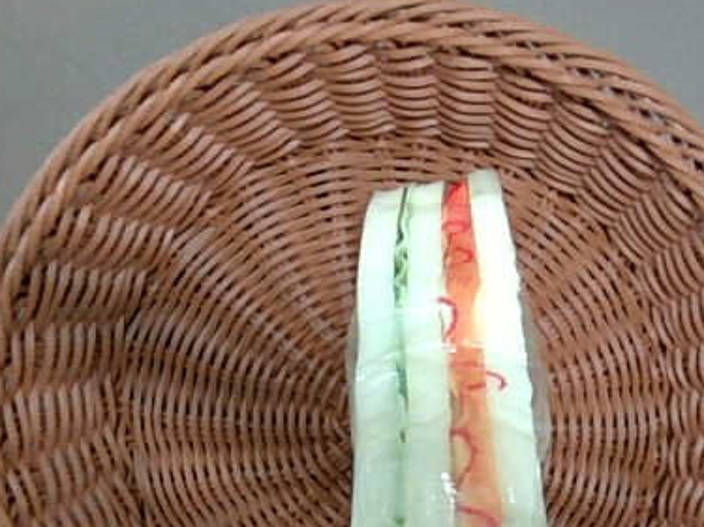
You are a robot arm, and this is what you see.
### Tell me whether the basket near 166,376 is closer to the camera than the sandwich near 445,404. Answer yes or no.
No

### Quick one: depth of pixel 535,520? Round it.
17 cm

### What's the straight distance from pixel 134,81 over to the basket near 166,376? Round it.
11 cm

### How far does pixel 459,132 lie from the point of view of this shot? Round it.
27 cm

### Is distance camera to pixel 190,6 smaller than 20 cm? Answer yes or no.
No

### Pixel 147,15: more than 40 cm from the lens or not? Answer yes or no.
No

### Identify whichever of pixel 134,81 and pixel 111,400 lies farther from the camera.
Pixel 111,400

### Pixel 652,59 — depth? Round it.
29 cm

